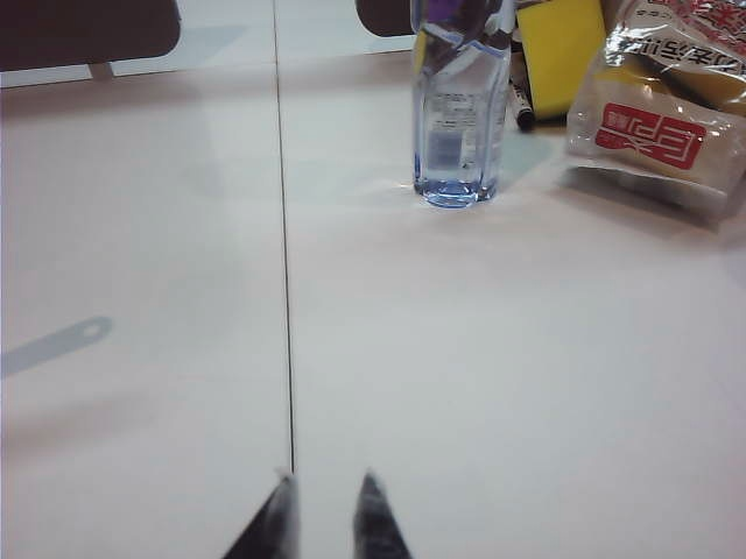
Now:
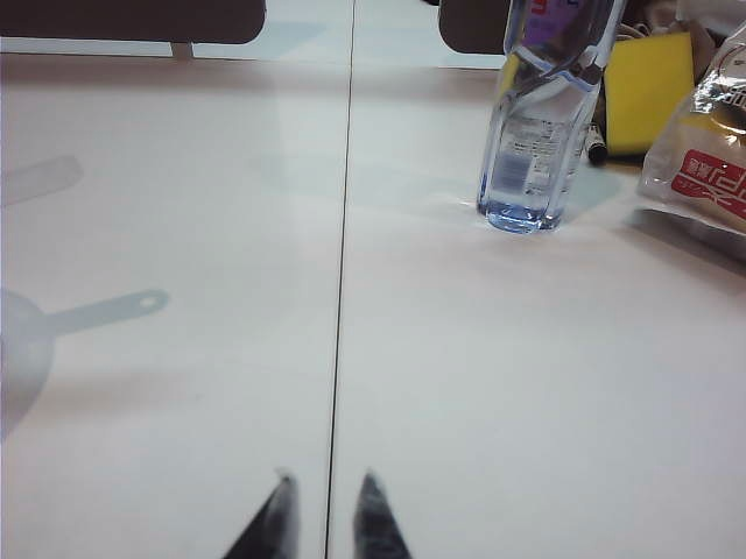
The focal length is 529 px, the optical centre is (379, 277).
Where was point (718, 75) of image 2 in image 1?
[623, 27]
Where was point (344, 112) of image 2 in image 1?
[274, 111]
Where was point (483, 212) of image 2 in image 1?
[420, 192]
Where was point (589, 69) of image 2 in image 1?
[496, 35]
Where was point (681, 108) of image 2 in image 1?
[593, 64]
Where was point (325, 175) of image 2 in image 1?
[261, 177]
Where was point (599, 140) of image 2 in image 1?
[526, 105]
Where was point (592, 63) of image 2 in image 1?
[498, 29]
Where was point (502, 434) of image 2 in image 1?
[459, 405]
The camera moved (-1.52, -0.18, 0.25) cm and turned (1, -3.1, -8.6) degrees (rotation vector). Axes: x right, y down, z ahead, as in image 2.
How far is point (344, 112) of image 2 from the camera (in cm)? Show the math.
Match in image 1: (274, 111)
Lens distortion: small
Without the rotation = (274, 111) rotated by (-1, 3.1, 8.6) degrees = (329, 111)
Disparity in x = 329 - 344 = -15 px
Pixels from centre = 329 - 379 = -50 px
Depth = (focal length * move right - pixels from centre * move ahead) / disparity = (529 * (-1.52) - (-50) * 0.25) / (-15) = (-804.08 - (-12.5)) / (-15) = -791.58 / (-15) = 52.8 cm
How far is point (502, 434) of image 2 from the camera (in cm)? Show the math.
Match in image 1: (459, 405)
Lens distortion: small
Without the rotation = (459, 405) rotated by (-1, 3.1, 8.6) degrees = (468, 429)
Disparity in x = 468 - 502 = -34 px
Pixels from centre = 468 - 379 = 89 px
Depth = (focal length * move right - pixels from centre * move ahead) / disparity = (529 * (-1.52) - 89 * 0.25) / (-34) = (-804.08 - 22.25) / (-34) = -826.33 / (-34) = 24.3 cm
